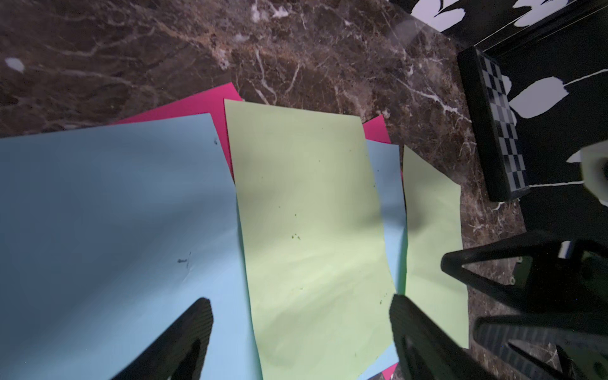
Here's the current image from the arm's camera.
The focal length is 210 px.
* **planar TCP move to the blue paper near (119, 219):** 3.9 inches left, 0.8 inches up
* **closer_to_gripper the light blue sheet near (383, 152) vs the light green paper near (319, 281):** the light green paper
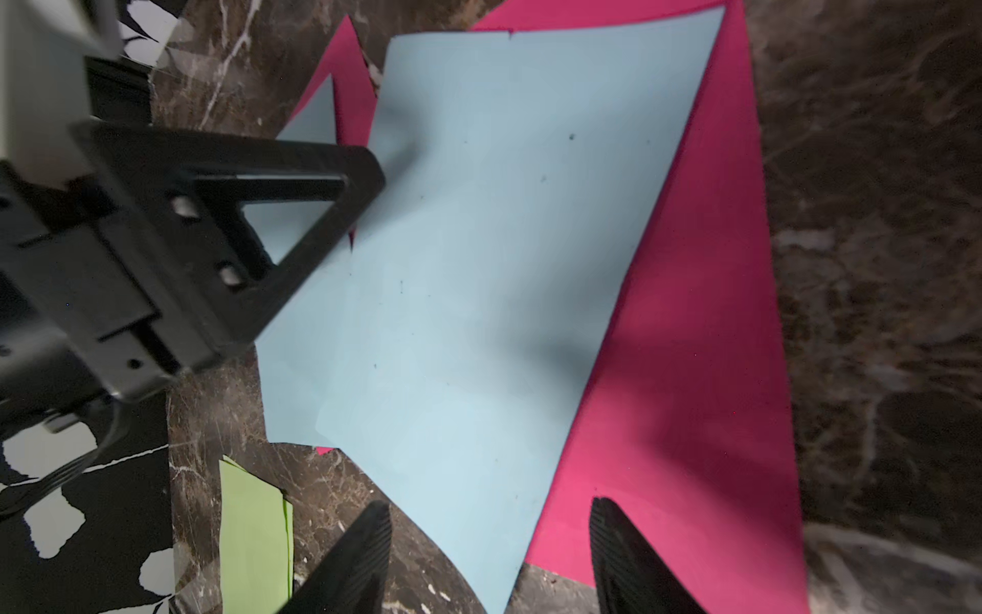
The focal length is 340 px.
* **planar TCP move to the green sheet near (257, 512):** 7.9 inches left, 7.4 inches down
